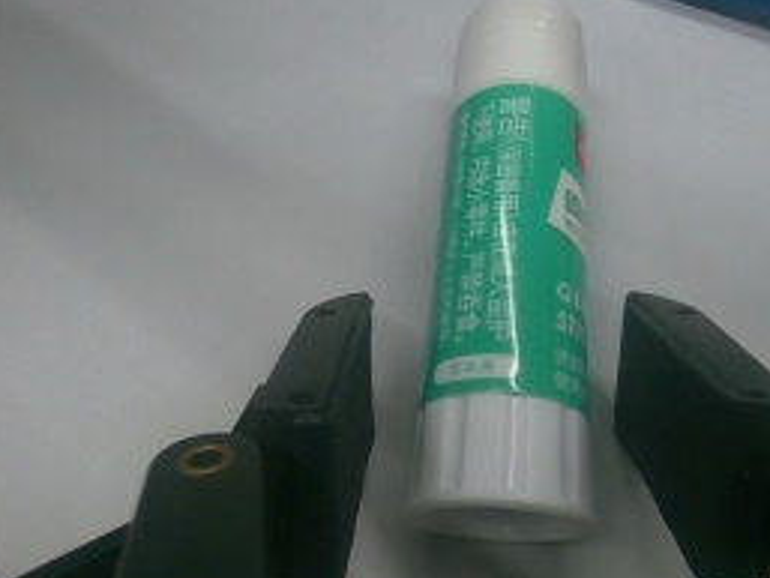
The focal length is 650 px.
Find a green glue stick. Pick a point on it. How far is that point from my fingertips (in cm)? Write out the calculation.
Where the fingertips would meet: pixel (478, 340), depth ≈ 11.2 cm
Green glue stick: pixel (513, 265), depth ≈ 9.5 cm
Ahead = object depth - fingertip depth = 9.5 - 11.2 = -1.7 cm
Right of the fingertips ≈ 0.4 cm
Down from the fingertips ≈ -1.2 cm
Total distance = sqrt(ahead^2 + right^2 + down^2) = sqrt((-1.7)^2 + 0.4^2 + (-1.2)^2) = 2.1 cm
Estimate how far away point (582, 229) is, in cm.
10.5
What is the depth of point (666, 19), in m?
0.158
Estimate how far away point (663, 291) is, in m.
0.120
